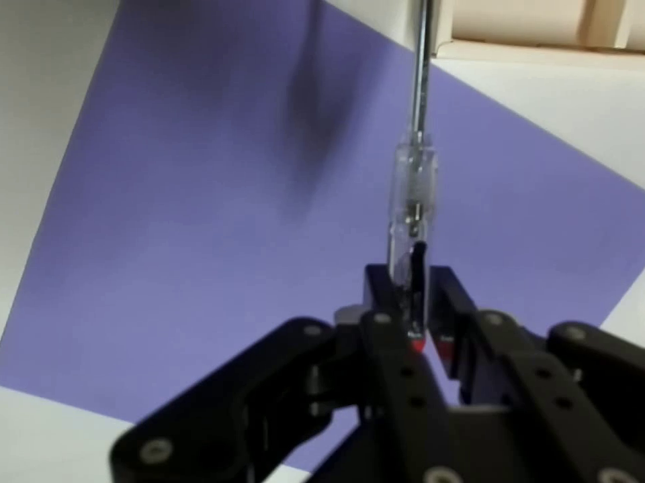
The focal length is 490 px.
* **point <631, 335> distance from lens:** 333 mm
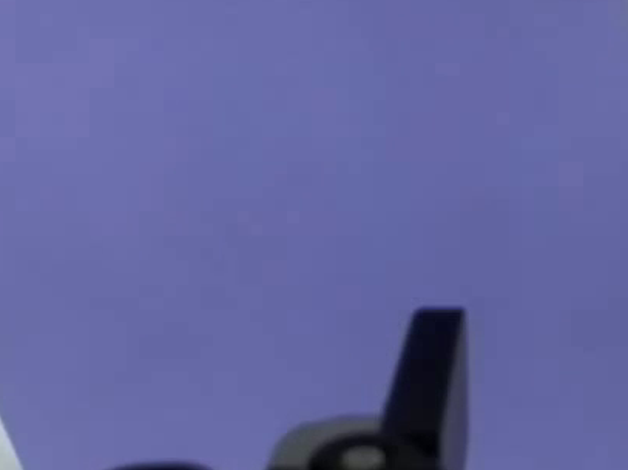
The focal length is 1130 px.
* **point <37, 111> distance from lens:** 388 mm
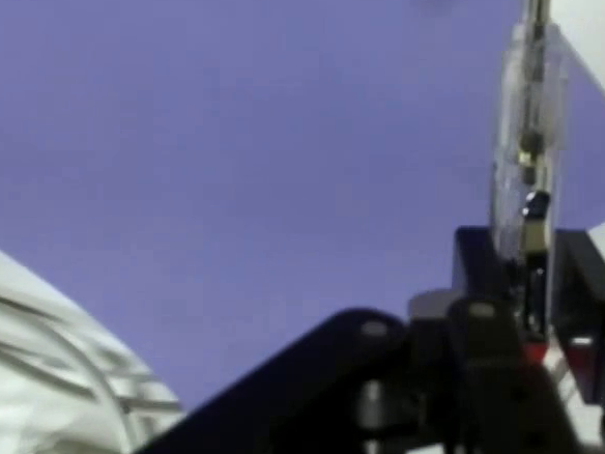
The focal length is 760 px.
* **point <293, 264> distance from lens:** 352 mm
